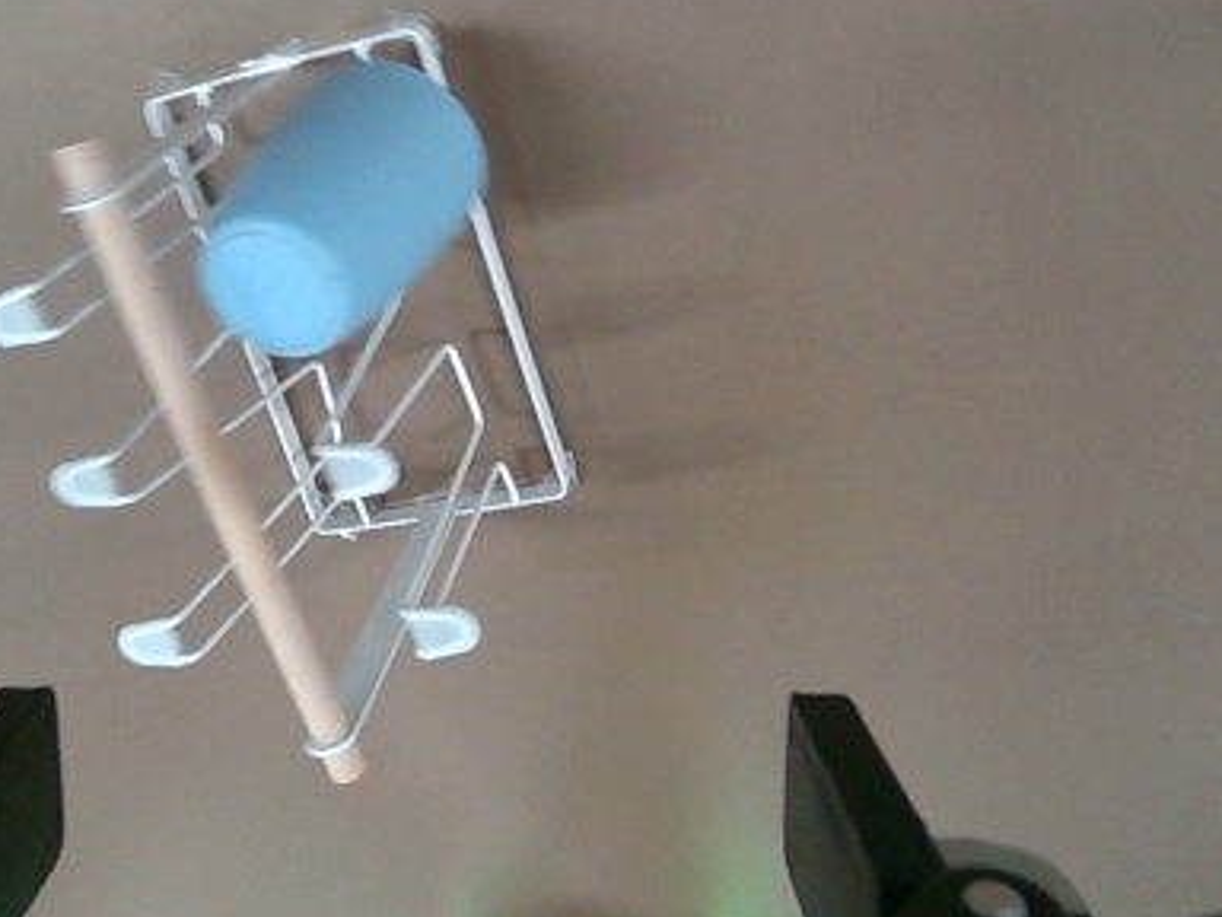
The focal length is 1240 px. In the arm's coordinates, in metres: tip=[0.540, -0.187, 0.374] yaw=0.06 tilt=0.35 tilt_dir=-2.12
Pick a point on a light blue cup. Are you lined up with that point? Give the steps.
Light blue cup: at (342, 208)
Going straight down, the gripper lands at: (660, 117)
Offset right in the picture ≈ -0.089 m
Offset up in the picture ≈ 0.001 m
Picture right, in the arm's axes = (cos(yaw), sin(yaw)) = (cos(0.06), sin(0.06)) = (0.998, 0.060)
Picture up, in the arm's axes = (-sin(yaw), cos(yaw)) = (-0.060, 0.998)
Move = offset right × picture right + offset up × picture up = -0.089 × (0.998, 0.060) + 0.001 × (-0.060, 0.998) = (-0.089, -0.004) m
Target = tip + move = (0.540, -0.187) + (-0.089, -0.004) = (0.451, -0.191) m
Distance to move = √((-0.089)² + (-0.004)²) = 0.089 m
Lined up (within 0.02 m)? 0.089 ≥ 0.02, so no
